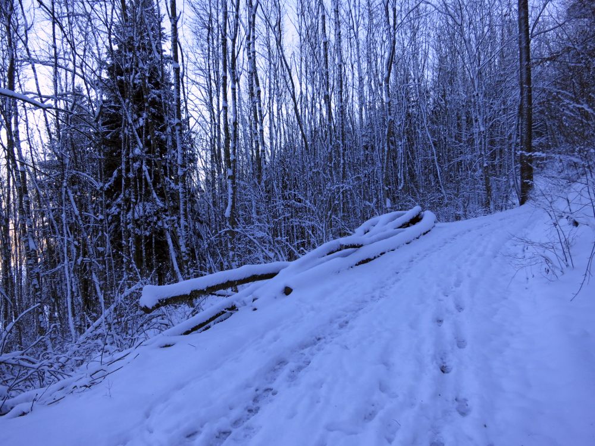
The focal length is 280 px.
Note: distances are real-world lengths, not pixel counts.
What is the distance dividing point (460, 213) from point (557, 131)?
30.2 ft

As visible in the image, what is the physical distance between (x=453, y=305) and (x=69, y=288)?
24.7 ft

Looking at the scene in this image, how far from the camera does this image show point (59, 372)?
2869 millimetres

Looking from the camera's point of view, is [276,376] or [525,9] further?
[525,9]

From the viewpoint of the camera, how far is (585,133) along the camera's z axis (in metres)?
3.56

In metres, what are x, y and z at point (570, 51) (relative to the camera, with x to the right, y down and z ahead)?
(4.96, -3.11, 5.06)

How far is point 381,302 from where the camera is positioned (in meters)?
3.76

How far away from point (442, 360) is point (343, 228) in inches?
310

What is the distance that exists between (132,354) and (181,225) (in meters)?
3.70

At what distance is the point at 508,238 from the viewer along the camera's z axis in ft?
19.6

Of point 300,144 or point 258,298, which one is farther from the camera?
point 300,144

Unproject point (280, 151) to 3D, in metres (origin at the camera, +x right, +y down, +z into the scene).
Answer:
(-0.87, -3.67, 14.27)

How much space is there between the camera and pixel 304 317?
3520 mm

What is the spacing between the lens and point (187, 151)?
9.65m

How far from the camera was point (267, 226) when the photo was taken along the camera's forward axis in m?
7.65

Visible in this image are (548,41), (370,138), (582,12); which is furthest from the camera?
(370,138)

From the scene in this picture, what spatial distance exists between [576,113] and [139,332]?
22.7 ft

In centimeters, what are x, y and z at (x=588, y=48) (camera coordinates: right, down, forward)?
(448, -269, 430)

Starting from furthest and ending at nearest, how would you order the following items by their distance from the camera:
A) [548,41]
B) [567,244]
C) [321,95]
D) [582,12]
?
[321,95], [548,41], [582,12], [567,244]

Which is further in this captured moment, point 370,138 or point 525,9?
point 370,138

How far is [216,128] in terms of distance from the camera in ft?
40.1

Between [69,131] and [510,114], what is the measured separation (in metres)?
18.0

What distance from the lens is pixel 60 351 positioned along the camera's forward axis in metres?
4.59
